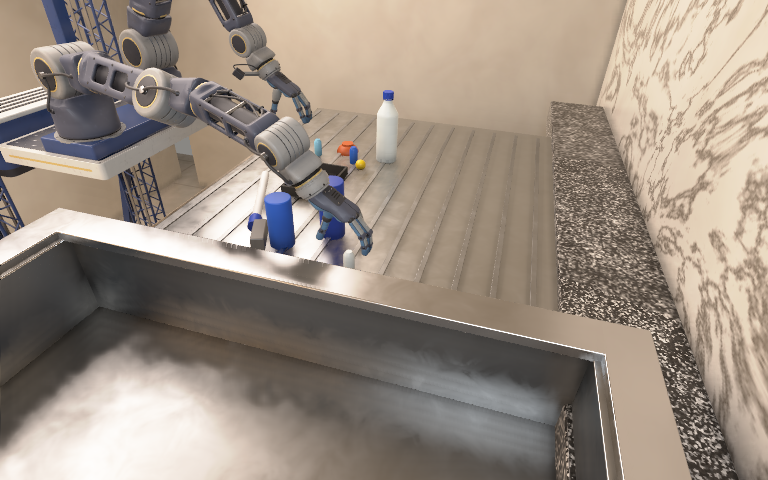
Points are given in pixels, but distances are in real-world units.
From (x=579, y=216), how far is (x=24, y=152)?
4.676 ft

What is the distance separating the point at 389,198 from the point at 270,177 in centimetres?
37.1

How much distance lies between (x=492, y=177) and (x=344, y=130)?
0.603 metres

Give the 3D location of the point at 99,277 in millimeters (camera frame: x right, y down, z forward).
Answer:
(-544, 72, 858)

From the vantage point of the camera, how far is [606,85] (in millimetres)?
1973

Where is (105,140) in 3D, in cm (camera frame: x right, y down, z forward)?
(-69.0, -24.6, 111.1)

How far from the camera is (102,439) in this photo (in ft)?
2.220

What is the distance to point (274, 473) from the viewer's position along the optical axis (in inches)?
25.26

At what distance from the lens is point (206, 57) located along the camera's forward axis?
8.451 feet

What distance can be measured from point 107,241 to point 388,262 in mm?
534

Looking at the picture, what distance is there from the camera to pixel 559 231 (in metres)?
1.090

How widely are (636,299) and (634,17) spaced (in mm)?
1325

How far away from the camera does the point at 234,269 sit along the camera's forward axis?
728 mm

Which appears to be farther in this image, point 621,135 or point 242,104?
point 621,135

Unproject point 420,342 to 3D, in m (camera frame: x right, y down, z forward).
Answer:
(0.057, 0.161, 0.702)

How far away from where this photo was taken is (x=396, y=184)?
129.9 cm

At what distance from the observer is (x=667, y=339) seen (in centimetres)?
79.9

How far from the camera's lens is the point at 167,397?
2.431ft

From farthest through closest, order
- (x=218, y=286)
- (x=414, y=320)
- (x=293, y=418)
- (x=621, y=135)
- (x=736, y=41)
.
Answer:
(x=621, y=135), (x=736, y=41), (x=218, y=286), (x=293, y=418), (x=414, y=320)

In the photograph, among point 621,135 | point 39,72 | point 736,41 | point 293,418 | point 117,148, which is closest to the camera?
point 293,418

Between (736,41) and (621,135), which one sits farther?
(621,135)

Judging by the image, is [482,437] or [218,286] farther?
[218,286]

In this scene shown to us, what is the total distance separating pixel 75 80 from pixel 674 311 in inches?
53.14
